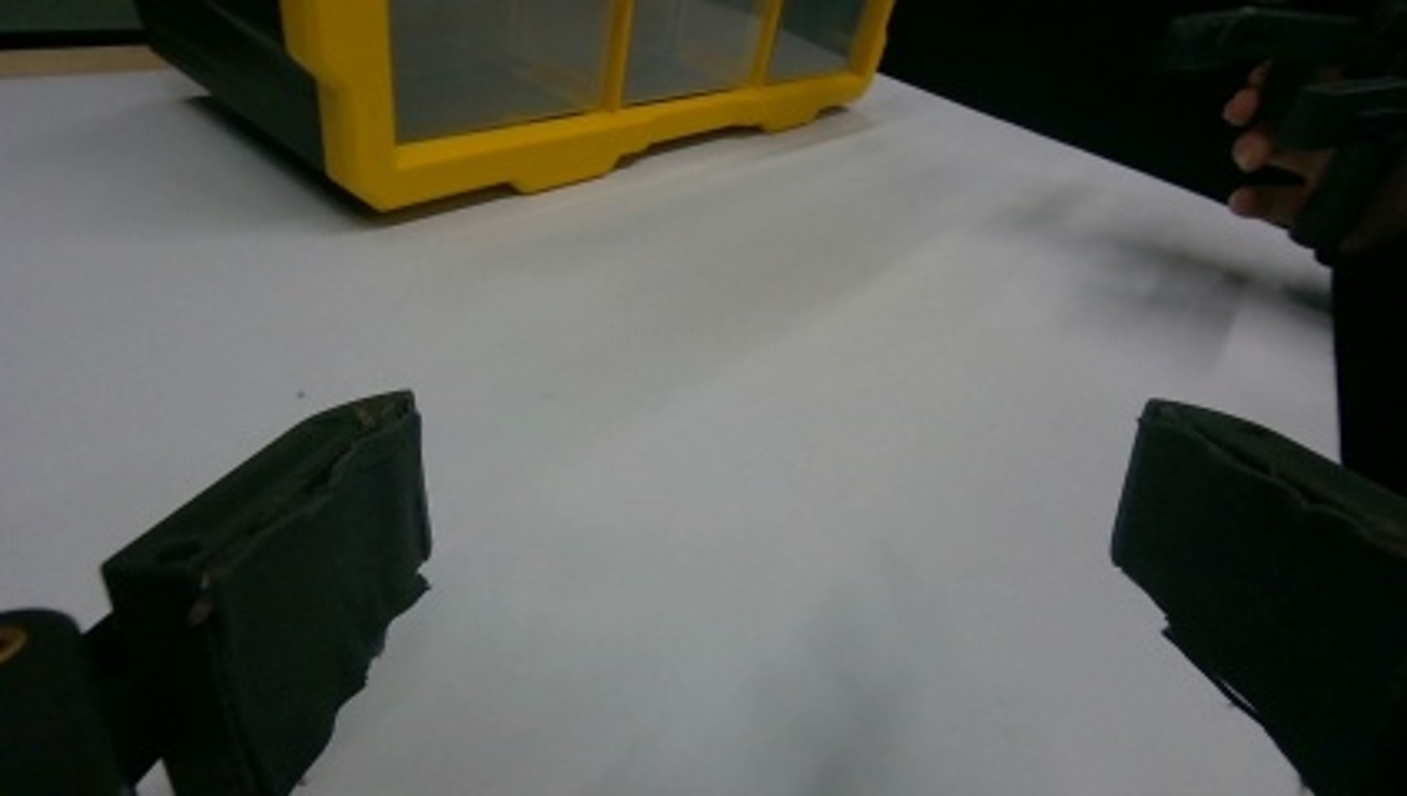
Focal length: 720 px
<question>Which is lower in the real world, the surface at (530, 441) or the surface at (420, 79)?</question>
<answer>The surface at (530, 441) is lower.</answer>
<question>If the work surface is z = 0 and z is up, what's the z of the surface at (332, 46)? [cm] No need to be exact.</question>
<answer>Its height is 6 centimeters.</answer>
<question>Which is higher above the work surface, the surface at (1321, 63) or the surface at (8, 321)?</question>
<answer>The surface at (1321, 63) is higher.</answer>
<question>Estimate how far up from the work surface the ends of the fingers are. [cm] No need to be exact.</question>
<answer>The drop is 7 centimeters.</answer>
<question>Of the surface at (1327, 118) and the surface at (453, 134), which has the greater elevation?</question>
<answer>The surface at (1327, 118) is higher.</answer>
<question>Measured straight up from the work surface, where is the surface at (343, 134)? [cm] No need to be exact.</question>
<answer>Its height is 4 centimeters.</answer>
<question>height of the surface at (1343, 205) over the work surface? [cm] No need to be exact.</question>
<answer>Its height is 6 centimeters.</answer>
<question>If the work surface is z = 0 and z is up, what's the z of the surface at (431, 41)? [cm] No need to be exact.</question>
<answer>Its height is 6 centimeters.</answer>
